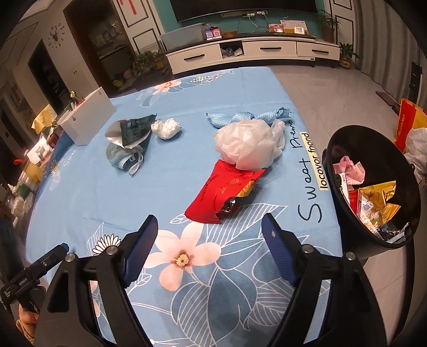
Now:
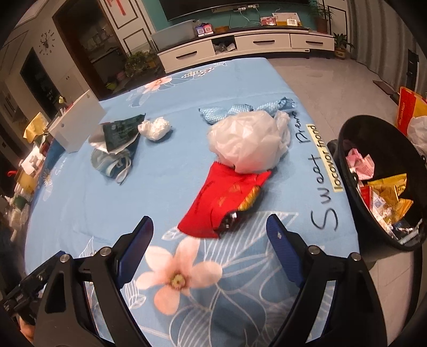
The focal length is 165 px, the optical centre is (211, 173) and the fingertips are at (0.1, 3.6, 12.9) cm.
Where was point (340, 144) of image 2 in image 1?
[329, 150]
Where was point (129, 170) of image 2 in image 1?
[141, 164]
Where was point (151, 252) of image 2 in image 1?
[160, 235]
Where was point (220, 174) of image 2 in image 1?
[223, 170]
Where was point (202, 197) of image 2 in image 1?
[208, 187]
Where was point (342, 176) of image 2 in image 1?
[328, 178]
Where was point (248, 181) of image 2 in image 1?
[246, 176]
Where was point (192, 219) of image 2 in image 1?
[198, 205]
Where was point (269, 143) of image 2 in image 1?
[264, 146]
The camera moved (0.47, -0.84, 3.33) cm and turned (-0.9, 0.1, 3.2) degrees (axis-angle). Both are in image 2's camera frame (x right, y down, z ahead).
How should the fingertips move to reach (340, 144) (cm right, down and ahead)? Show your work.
In image 1: (329, 150)
Lens distortion: too large to triangulate
Estimated depth ≈ 15.4 cm
Right of the camera ≈ 15.9 cm
Down from the camera ≈ -3.6 cm
From the fingertips = (right, down, depth) − fingertips = (15.9, -3.6, 15.4) − (0.1, 3.6, 12.9) = (15.8, -7.2, 2.5) cm
Is that point where the fingertips would close? no
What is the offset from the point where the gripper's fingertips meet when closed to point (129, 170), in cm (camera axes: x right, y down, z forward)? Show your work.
In image 1: (141, 164)
Lens distortion: too large to triangulate
Estimated depth ≈ 24.3 cm
Right of the camera ≈ -13.3 cm
Down from the camera ≈ -0.4 cm
From the fingertips = (right, down, depth) − fingertips = (-13.3, -0.4, 24.3) − (0.1, 3.6, 12.9) = (-13.4, -4.0, 11.4) cm
Is that point where the fingertips would close? no
